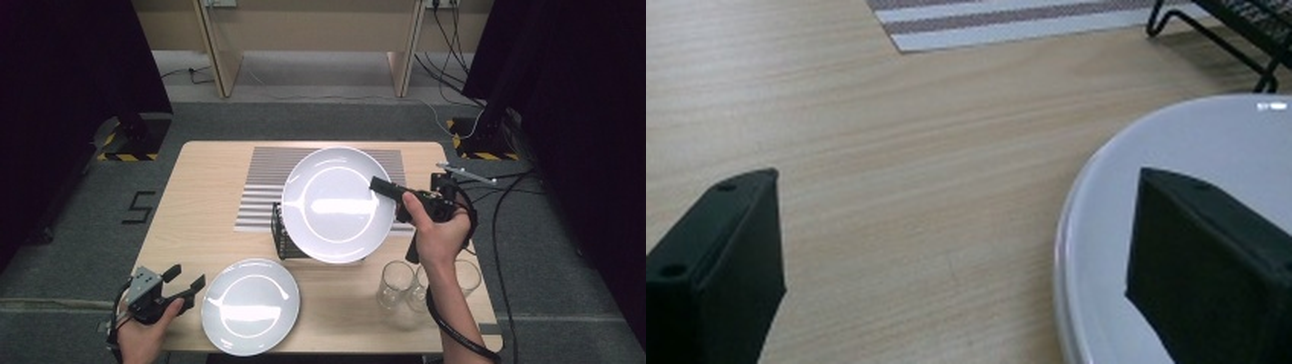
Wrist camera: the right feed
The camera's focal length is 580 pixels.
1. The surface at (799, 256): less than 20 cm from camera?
yes
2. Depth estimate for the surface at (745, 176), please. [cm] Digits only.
9.5
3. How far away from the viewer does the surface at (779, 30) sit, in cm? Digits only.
24.3
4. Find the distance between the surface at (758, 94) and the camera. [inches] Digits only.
8.3
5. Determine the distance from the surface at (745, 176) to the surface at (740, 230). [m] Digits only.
0.020
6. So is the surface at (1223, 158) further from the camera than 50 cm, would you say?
no
